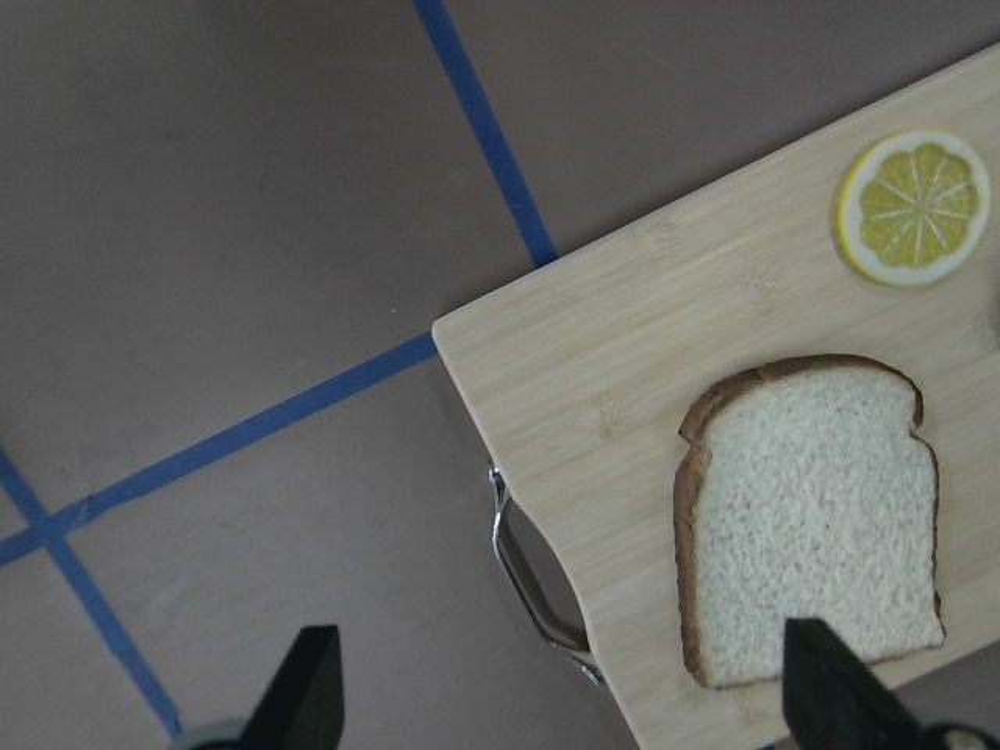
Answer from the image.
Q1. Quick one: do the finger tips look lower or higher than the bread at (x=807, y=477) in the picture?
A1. Lower.

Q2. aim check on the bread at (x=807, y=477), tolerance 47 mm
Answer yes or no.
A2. No.

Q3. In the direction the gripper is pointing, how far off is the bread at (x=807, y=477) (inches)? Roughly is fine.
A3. 5 in.

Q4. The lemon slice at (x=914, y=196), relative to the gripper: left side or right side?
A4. Right.

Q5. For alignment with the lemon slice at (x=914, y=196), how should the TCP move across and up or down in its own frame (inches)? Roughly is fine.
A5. 6 in to the right, then 5 in up.

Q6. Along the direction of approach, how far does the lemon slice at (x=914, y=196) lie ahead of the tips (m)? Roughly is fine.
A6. 0.12 m.

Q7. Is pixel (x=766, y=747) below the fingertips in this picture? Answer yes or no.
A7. Yes.

